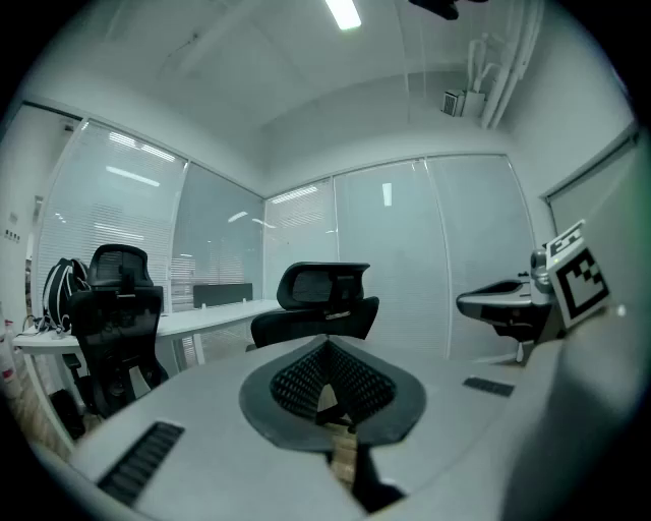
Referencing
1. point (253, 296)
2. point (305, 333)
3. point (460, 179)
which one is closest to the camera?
point (305, 333)

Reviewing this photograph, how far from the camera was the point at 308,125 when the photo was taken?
6.812 ft

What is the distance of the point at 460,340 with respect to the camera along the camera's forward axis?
1.164 metres

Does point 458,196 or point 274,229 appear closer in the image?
point 458,196

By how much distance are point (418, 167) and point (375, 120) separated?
983mm

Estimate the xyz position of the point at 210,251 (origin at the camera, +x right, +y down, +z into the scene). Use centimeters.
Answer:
(-129.6, -9.4, 148.4)

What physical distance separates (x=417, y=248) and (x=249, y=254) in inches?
82.32

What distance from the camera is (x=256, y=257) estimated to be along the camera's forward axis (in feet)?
7.050

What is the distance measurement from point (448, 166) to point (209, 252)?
2862 mm

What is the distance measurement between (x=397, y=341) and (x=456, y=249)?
1128 mm

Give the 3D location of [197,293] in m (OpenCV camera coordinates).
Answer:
(-1.330, 0.347, 1.310)

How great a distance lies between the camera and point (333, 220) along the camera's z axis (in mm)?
1853

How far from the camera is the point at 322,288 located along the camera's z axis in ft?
1.514

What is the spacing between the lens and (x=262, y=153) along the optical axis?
2242mm

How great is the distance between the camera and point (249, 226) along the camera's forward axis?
2.039 metres

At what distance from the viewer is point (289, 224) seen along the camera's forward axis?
211.2cm

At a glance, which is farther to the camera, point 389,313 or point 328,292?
point 389,313

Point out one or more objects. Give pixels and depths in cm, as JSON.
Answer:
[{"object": "chair", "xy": [320, 300], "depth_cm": 46.6}]
